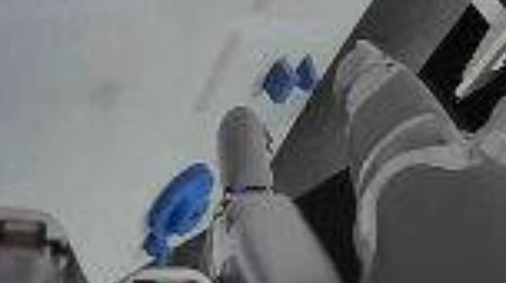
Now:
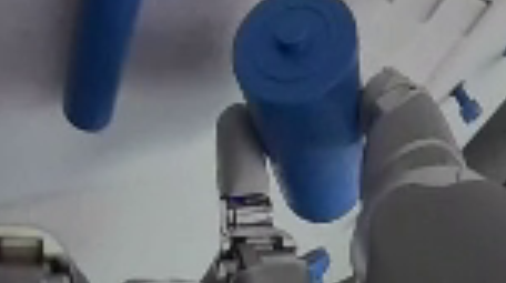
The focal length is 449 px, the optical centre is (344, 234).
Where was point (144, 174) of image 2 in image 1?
out of view
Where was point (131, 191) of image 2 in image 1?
out of view
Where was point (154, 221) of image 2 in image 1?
out of view
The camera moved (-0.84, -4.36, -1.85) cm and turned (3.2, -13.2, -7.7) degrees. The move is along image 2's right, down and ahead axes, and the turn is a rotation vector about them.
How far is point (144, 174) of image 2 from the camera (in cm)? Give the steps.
In image 1: out of view, so can't triangulate
Depth ≈ 15.7 cm
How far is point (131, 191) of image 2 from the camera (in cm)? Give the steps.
In image 1: out of view, so can't triangulate
Depth ≈ 15.8 cm
